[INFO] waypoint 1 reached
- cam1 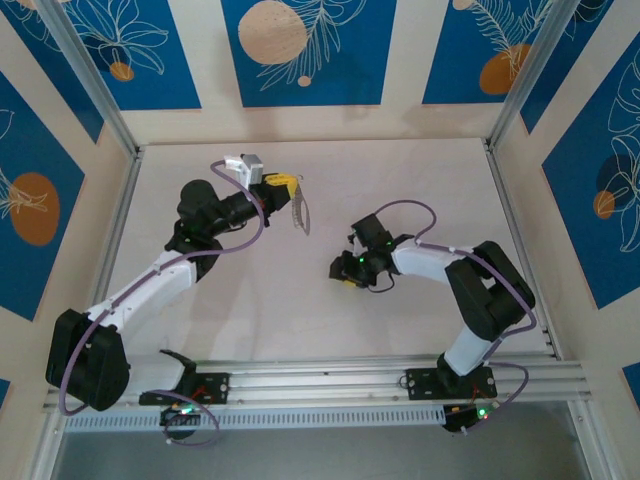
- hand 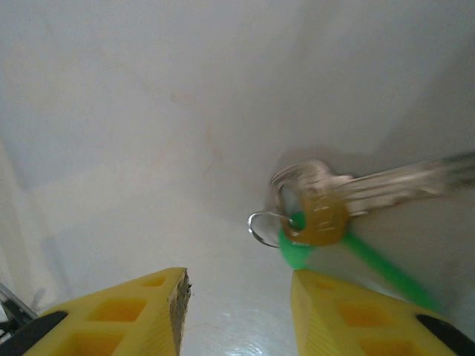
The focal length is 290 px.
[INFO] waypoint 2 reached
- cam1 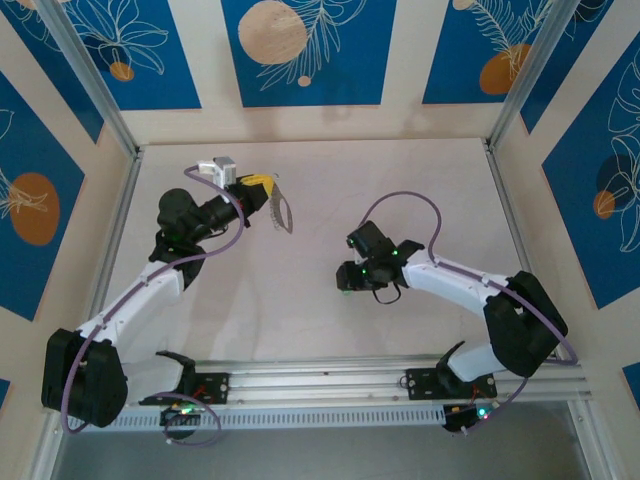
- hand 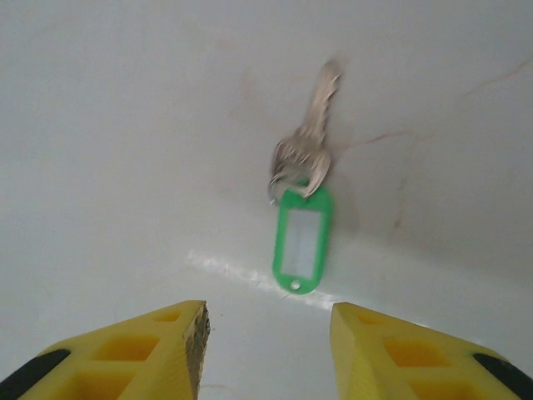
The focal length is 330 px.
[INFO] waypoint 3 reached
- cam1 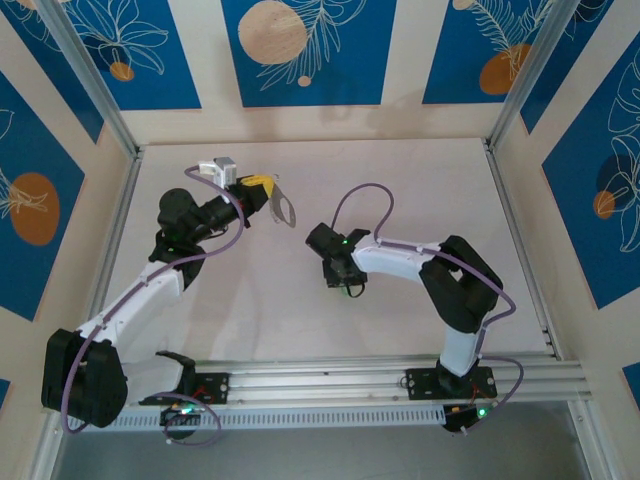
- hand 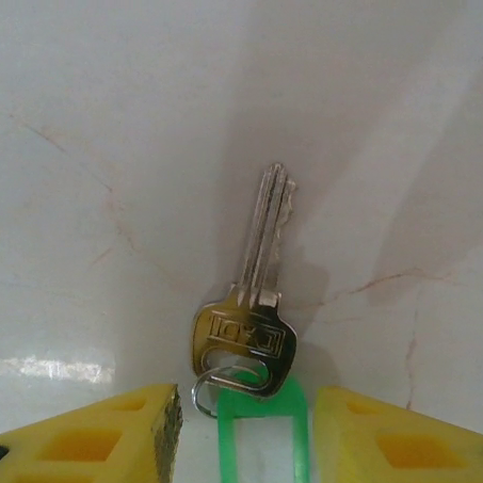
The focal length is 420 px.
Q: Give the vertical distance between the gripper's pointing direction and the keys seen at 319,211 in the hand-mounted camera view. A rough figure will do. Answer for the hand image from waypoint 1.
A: up by 1 inch
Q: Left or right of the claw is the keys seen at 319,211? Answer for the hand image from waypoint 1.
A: right
